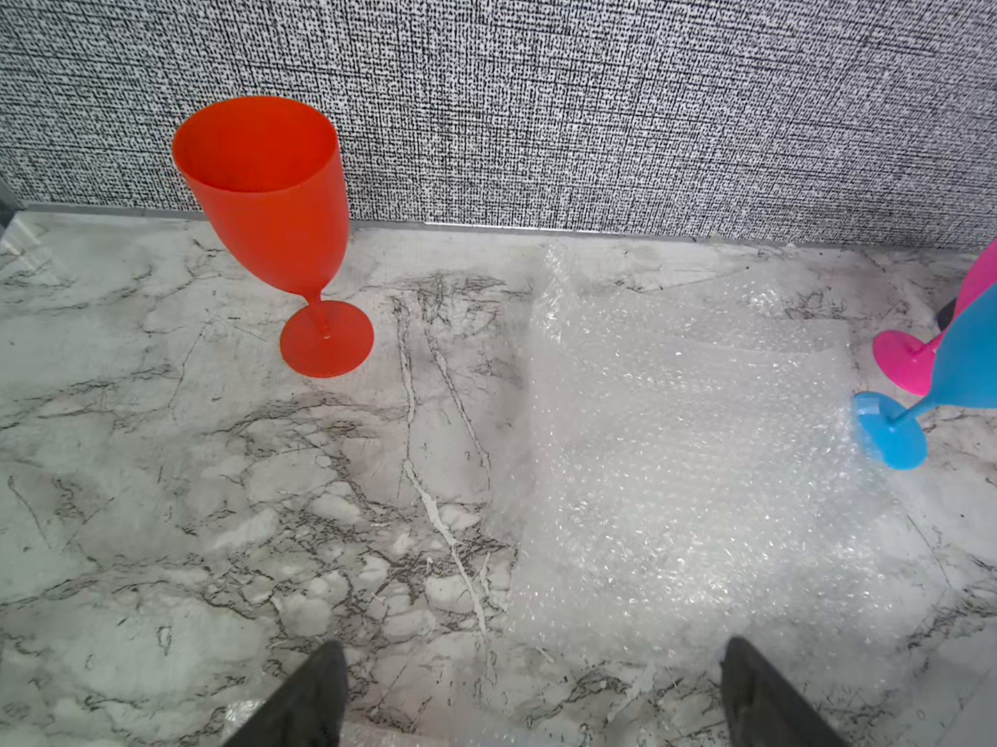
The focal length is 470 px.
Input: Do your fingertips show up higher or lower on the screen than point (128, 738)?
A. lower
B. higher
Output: B. higher
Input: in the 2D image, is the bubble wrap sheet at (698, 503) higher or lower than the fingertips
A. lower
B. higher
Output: B. higher
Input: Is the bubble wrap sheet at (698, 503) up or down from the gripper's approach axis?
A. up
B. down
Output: B. down
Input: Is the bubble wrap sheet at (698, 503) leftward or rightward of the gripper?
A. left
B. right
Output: B. right
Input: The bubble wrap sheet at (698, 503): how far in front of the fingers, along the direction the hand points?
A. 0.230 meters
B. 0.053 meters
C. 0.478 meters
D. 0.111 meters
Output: A. 0.230 meters
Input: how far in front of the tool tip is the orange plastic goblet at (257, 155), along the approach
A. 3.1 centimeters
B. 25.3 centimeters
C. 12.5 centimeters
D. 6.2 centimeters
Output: B. 25.3 centimeters
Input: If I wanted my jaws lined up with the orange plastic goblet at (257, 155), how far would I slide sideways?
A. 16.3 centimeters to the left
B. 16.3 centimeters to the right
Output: A. 16.3 centimeters to the left
